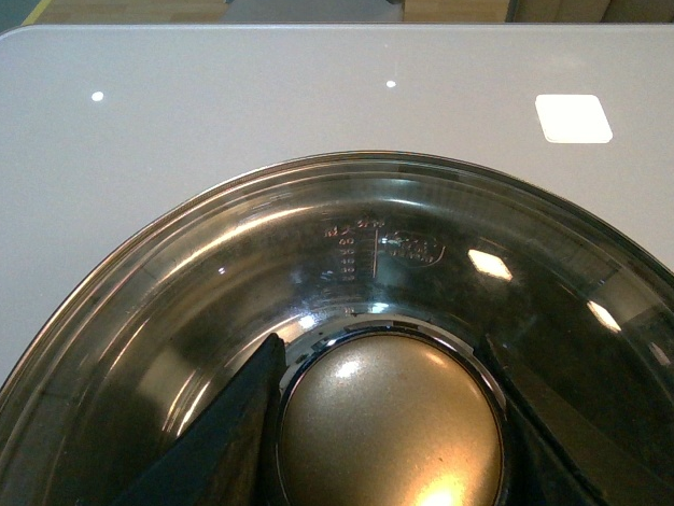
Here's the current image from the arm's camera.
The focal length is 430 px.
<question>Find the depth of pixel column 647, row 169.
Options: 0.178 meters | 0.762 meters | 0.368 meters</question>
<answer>0.368 meters</answer>
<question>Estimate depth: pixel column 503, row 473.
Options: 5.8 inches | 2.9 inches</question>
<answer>2.9 inches</answer>
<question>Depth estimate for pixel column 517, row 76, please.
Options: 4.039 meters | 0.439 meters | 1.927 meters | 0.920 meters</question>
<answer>0.439 meters</answer>
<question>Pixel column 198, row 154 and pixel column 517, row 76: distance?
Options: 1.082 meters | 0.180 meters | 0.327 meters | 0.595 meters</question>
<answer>0.327 meters</answer>
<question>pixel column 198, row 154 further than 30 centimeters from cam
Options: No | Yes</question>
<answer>Yes</answer>
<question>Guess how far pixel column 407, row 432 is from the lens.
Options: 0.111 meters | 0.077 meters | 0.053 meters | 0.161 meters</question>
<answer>0.077 meters</answer>
